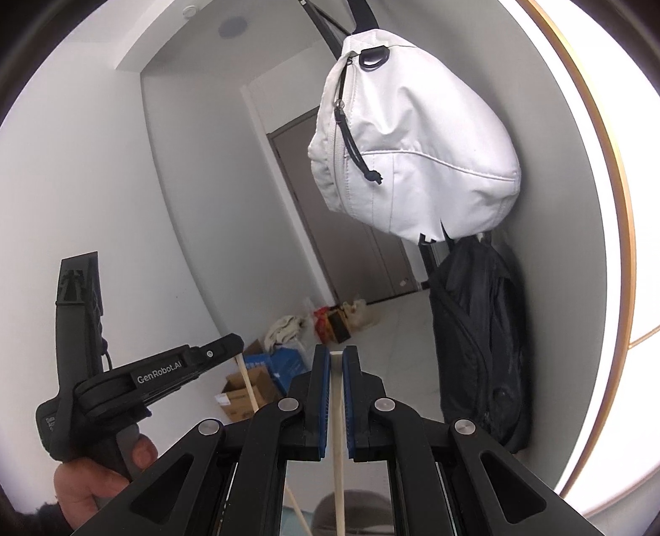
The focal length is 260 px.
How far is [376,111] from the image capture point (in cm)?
18.9

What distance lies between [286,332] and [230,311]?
1.202ft

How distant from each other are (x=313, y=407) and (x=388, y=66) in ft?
0.824

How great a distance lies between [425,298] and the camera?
206.0 centimetres

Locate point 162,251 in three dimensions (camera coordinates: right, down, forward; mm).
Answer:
(-844, -94, 1115)

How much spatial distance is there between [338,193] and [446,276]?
8.30 inches

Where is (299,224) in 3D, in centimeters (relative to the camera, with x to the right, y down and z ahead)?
(-29.2, -42.4, 249.5)

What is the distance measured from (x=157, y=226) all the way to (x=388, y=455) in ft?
4.668

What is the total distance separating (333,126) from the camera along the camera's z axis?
196mm

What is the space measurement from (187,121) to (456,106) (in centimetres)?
201.8

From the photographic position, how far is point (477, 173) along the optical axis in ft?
0.596

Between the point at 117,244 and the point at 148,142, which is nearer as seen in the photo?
the point at 117,244

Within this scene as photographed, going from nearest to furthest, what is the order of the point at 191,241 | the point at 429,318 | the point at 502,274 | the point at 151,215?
1. the point at 502,274
2. the point at 151,215
3. the point at 191,241
4. the point at 429,318

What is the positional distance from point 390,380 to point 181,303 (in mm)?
1134

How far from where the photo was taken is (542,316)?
22.0cm

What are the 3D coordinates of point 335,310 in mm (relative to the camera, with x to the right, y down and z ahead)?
(42, 317, 1933)

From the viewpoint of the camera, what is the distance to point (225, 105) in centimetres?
195.6

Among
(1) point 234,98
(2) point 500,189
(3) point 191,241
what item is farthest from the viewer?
(1) point 234,98

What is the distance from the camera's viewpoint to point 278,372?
123.5 centimetres

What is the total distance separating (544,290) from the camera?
0.205m

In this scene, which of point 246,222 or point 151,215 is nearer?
point 151,215

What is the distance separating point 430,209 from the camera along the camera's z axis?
24.5 cm

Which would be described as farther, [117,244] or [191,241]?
[191,241]
